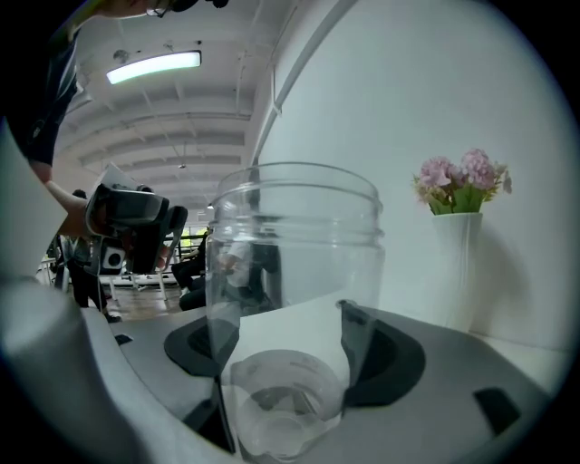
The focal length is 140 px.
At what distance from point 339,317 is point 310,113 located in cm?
88.3

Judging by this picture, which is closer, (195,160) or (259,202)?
(259,202)

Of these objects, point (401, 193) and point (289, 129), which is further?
point (289, 129)

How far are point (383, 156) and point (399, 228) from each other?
0.205 m

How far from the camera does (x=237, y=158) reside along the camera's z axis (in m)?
4.258

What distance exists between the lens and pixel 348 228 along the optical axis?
6.9 centimetres

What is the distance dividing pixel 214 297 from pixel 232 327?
20 mm

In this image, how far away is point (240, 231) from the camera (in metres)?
0.067

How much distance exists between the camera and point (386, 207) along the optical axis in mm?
326

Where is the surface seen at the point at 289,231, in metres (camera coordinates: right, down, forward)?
(-0.001, -0.001, 0.064)

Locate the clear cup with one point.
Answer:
(291, 271)

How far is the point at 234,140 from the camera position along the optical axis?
314.5cm

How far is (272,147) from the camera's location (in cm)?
125.0

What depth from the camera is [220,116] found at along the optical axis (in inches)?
80.51

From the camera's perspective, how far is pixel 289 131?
2.811 ft

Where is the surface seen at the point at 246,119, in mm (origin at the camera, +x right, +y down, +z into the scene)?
(-895, -2325, 2244)

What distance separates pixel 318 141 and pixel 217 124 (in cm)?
337.7

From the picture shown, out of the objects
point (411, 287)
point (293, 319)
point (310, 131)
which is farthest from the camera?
point (310, 131)
